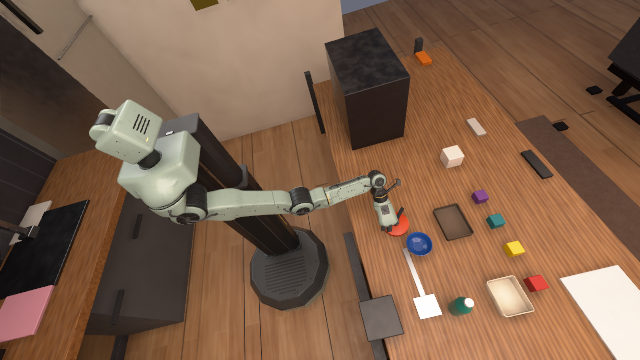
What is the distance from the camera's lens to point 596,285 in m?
0.946

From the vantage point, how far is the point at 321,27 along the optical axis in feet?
6.918

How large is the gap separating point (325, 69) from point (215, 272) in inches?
82.13

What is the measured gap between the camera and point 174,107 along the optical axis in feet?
8.064

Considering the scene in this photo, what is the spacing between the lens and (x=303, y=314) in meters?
1.778

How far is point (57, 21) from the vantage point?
152.1 cm

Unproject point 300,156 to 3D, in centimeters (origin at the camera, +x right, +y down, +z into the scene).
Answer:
(-20.0, -24.1, 256.7)

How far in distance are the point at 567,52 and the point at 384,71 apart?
9.063 ft

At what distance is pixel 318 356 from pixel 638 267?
1.619 meters

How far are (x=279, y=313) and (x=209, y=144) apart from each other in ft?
4.755

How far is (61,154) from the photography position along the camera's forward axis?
2232mm

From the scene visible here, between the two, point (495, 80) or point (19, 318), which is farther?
point (495, 80)

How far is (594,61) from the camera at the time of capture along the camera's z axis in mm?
2470

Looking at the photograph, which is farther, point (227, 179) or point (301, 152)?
point (301, 152)

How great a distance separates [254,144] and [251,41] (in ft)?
3.433

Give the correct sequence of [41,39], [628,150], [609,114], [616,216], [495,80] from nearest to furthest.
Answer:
1. [41,39]
2. [616,216]
3. [628,150]
4. [609,114]
5. [495,80]

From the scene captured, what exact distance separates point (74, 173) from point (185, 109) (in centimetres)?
108.5

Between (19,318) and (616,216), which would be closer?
(19,318)

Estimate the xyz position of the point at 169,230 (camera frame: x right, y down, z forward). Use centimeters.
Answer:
(-121.9, 40.9, 202.9)

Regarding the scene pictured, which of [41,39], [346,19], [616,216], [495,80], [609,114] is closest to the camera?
[41,39]

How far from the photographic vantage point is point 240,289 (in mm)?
1962

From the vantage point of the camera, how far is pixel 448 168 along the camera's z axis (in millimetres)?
1342

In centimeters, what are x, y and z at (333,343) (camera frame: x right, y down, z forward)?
(8.9, 107.8, 165.0)
